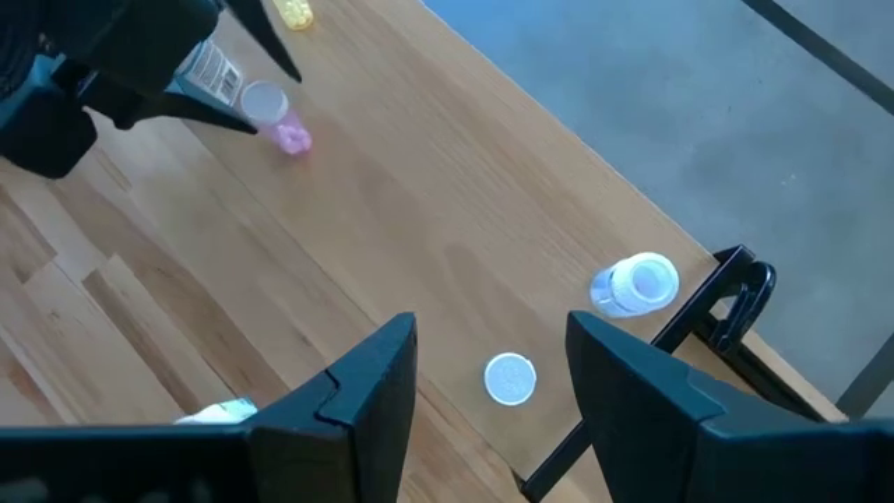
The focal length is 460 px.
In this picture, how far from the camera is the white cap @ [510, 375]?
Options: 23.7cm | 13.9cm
23.7cm
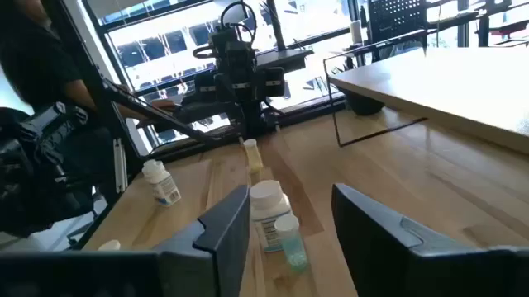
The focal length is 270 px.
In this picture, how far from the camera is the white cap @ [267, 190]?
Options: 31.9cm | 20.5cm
31.9cm
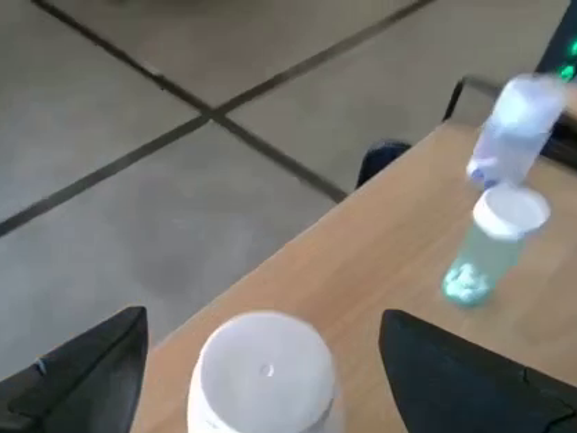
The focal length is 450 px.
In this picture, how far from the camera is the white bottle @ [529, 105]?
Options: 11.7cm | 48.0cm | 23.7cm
23.7cm
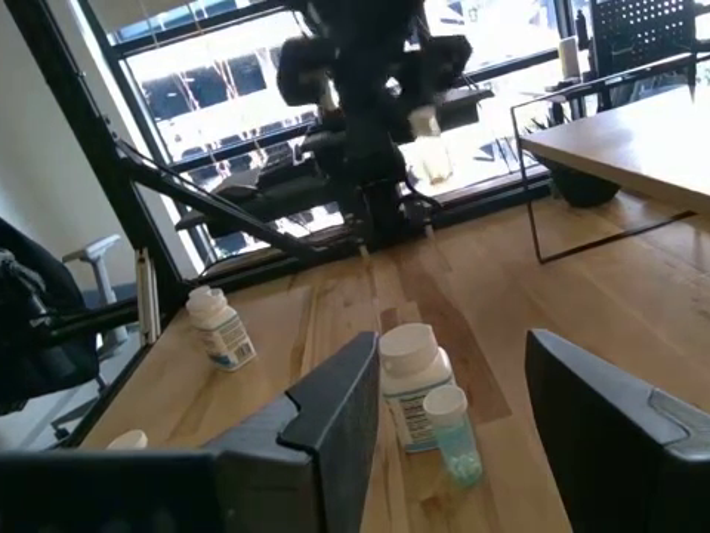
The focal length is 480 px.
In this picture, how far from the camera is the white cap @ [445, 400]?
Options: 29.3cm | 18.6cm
29.3cm
